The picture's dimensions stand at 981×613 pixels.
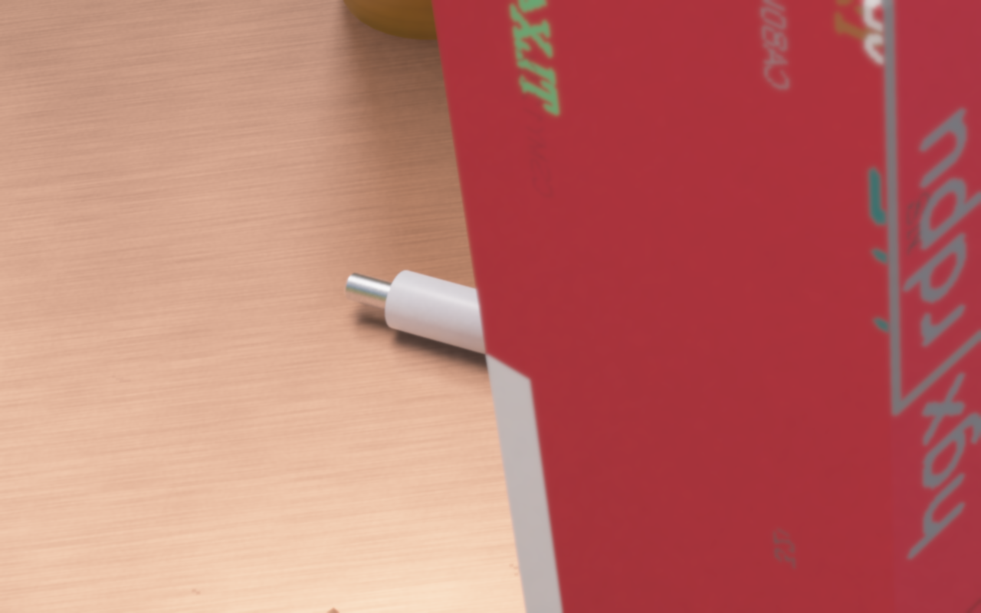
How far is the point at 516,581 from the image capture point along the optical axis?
0.504m

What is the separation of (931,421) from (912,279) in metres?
0.024

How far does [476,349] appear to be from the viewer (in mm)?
542

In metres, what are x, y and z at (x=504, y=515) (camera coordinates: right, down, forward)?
(0.002, 0.037, 0.516)

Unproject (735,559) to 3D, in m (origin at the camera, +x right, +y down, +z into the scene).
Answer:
(0.030, 0.031, 0.359)

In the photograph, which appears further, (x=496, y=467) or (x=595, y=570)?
(x=496, y=467)

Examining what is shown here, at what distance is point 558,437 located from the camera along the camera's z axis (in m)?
0.374

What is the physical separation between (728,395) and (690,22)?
0.177ft

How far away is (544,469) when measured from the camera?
38.1 cm

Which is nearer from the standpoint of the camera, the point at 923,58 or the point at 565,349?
the point at 923,58

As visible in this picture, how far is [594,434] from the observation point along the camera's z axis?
36.7 cm

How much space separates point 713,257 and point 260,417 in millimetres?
227

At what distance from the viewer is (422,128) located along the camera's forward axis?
596 mm

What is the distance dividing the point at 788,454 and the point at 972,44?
0.062 metres

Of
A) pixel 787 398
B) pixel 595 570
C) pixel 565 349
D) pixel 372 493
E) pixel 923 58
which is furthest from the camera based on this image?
pixel 372 493

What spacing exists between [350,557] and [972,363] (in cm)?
20.5

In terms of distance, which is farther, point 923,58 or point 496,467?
point 496,467

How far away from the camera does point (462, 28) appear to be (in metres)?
0.335

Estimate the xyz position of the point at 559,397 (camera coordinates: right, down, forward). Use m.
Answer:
(0.009, 0.011, 0.368)

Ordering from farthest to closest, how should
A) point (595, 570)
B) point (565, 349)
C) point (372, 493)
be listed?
point (372, 493), point (595, 570), point (565, 349)

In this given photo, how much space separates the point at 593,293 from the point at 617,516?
0.039 m

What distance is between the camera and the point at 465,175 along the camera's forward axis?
0.353m

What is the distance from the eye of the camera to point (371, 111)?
60.2cm
